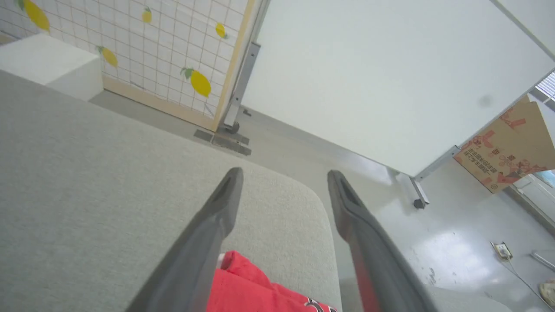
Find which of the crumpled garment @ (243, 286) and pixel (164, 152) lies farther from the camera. pixel (164, 152)
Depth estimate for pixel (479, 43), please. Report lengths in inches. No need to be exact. about 31 in
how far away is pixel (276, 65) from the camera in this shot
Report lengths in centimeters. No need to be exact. about 92 cm
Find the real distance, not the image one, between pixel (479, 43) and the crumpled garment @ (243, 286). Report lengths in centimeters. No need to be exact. about 116 cm
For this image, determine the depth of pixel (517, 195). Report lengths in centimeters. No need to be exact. about 194 cm
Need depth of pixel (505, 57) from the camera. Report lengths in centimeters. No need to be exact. about 82 cm
